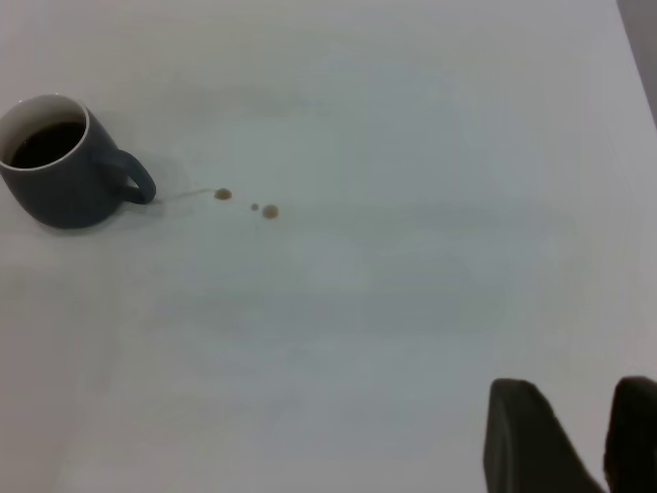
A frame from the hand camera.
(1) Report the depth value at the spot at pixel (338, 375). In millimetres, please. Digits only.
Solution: 490
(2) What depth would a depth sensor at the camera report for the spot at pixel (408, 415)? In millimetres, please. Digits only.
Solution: 473
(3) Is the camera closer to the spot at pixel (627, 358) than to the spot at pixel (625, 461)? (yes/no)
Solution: No
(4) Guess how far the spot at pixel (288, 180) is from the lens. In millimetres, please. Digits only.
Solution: 585
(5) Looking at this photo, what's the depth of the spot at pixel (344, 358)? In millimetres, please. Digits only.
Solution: 496
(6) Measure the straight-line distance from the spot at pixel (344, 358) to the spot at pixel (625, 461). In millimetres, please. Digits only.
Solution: 380
